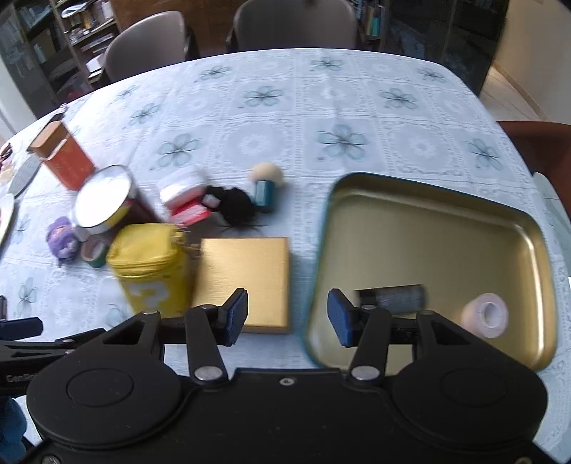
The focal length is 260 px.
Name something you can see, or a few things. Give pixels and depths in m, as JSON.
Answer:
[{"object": "pale tape roll", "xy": [485, 318], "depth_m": 0.207}, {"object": "gold box", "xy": [246, 278], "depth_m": 0.235}, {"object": "gold tray", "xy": [421, 218], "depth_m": 0.290}, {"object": "dark tube", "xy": [396, 298], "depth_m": 0.231}, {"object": "pouch", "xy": [150, 268], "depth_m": 0.194}, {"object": "sponge brush", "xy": [266, 186], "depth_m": 0.300}]

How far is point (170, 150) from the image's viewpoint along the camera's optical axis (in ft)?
1.256

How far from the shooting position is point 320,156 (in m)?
0.349

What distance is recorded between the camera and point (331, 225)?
0.956 feet

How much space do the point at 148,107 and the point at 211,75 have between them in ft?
0.513

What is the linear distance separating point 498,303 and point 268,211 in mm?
279

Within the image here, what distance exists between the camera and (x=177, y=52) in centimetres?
87.0

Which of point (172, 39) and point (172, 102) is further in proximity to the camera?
point (172, 39)

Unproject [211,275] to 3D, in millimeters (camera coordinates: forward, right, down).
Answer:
(239, -71, 40)

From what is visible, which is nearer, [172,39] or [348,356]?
[348,356]

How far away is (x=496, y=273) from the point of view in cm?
24.7

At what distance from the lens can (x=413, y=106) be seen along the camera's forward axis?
405 millimetres

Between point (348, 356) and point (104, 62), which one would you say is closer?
point (348, 356)

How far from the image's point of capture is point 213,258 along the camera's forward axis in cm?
24.7

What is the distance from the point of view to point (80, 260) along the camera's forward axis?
296 mm

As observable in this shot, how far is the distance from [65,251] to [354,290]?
37.3cm

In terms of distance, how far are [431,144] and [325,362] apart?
0.343 meters

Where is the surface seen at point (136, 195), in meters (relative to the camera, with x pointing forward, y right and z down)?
(0.243, -0.156, -0.038)
